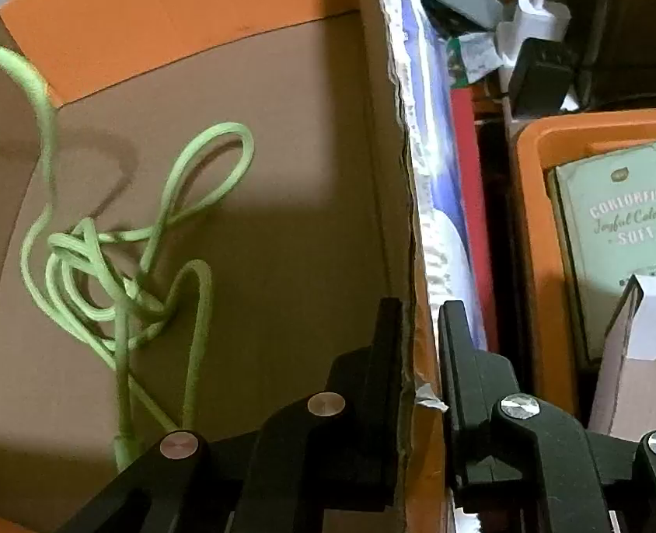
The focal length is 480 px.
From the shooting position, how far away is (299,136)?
0.718 ft

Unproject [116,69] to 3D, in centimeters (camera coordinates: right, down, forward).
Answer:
(-14.8, -12.4, 28.3)

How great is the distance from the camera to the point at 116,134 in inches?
10.44

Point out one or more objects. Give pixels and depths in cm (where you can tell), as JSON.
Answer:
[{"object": "pale green book", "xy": [633, 232], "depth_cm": 21.1}, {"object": "green cable", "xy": [120, 263]}]

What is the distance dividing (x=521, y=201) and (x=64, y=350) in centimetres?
25.4

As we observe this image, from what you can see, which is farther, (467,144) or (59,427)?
(467,144)

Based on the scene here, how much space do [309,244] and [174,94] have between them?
0.477 ft

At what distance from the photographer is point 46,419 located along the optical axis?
192 mm

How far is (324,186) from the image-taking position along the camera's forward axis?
201mm

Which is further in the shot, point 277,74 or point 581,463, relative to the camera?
point 277,74

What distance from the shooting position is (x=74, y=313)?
0.692ft

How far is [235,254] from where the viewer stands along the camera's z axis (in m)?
0.201

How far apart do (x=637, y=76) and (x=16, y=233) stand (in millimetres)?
488

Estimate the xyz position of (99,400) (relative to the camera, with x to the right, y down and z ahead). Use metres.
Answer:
(-0.102, 0.061, 0.189)

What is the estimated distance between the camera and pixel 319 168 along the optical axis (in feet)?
0.678

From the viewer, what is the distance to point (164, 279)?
20.7cm

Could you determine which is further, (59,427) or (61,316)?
(61,316)

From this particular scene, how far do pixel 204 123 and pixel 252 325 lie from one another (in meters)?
0.120
